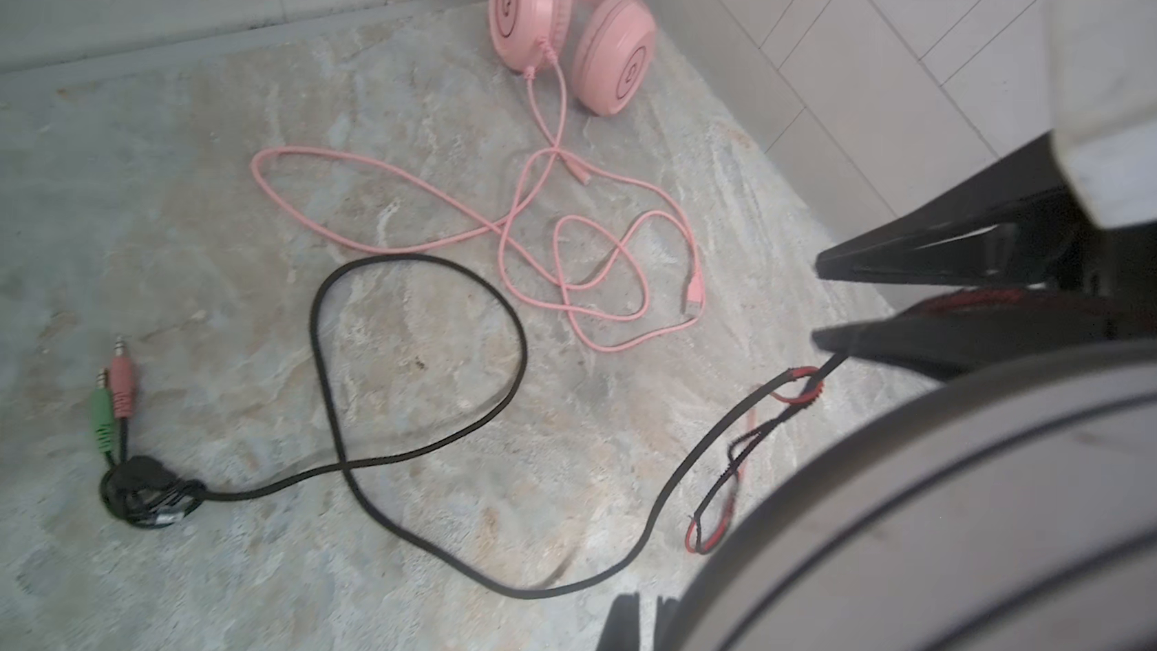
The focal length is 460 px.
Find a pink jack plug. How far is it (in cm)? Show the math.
Position in the image: (121, 367)
Opposite edges: (116, 340), (126, 417)
Size in the image = √((126 − 116)² + (417 − 340)²) = 78 px
Real size ≈ 4.5 cm
Distance = focal length × real size / size in the image = 460 × 4.5 / 78 = 26.5 cm
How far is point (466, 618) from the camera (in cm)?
29.5
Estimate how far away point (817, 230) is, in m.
0.62
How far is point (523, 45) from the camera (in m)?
0.43
